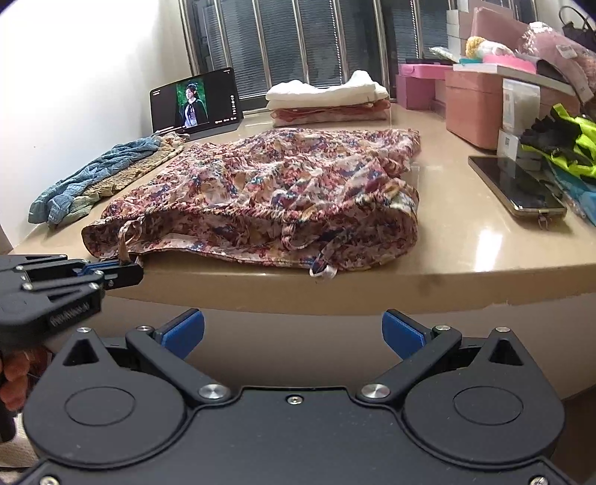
Estimate the true distance between the blue cloth at column 86, row 179 and the floral garment at column 261, row 187. Use centimetres.

41.8

How far is the surface at column 261, row 306 from where the picture was taken? Use centimetres.

20.5

Which has more distance from the camera: the blue cloth at column 86, row 179 or the phone at column 516, row 187?

blue cloth

Which one is closer up, the surface at column 392, row 114 or the surface at column 225, row 193?

surface at column 225, row 193

The floral garment at column 261, row 187 or the surface at column 98, row 305: which one is nearer the camera?

surface at column 98, row 305

How long would a straight line from the surface at column 261, row 306 to the phone at column 516, row 187 be? Use centimetres.

28.8

I need to know which is nearer the camera, the surface at column 439, row 348 or the surface at column 166, row 70.

surface at column 439, row 348

